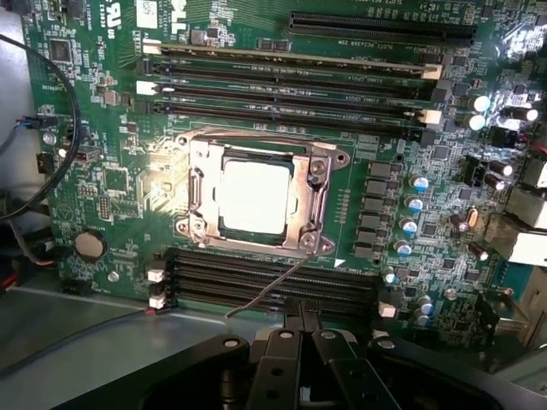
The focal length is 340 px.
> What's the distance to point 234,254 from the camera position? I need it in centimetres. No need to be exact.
roughly 22 cm
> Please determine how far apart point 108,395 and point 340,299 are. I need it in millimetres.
roughly 168 mm
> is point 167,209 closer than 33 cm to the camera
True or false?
true
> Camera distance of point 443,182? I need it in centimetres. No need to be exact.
roughly 19 cm
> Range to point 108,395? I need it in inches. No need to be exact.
roughly 3 in
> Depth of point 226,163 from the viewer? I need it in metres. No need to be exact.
roughly 0.19 m
